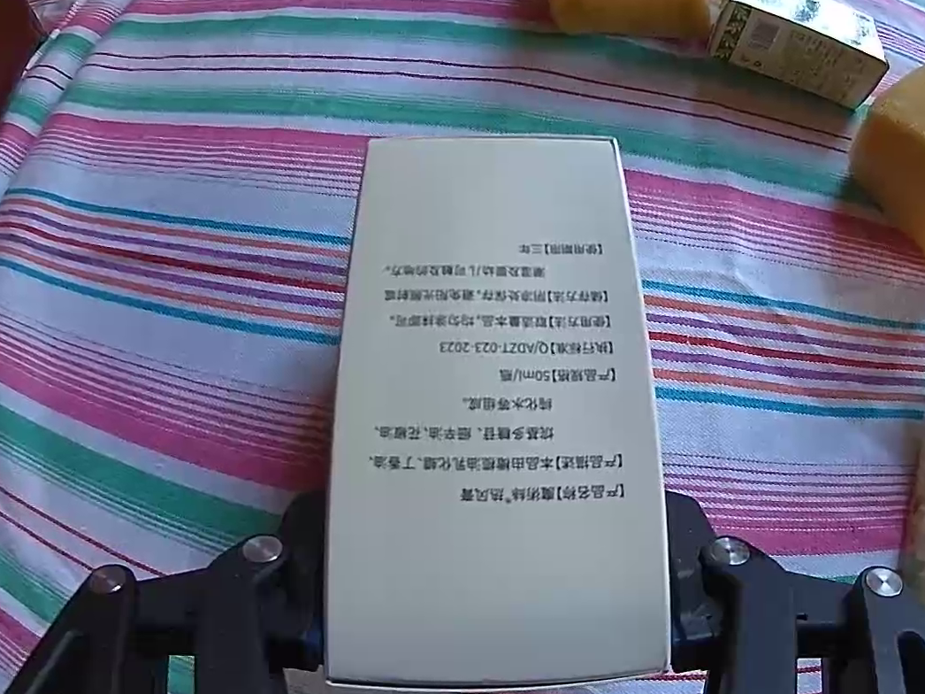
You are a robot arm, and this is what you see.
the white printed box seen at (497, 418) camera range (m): 0.08
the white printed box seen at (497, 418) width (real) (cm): 5
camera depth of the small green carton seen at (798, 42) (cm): 16
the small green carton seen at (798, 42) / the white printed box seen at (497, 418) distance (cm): 18
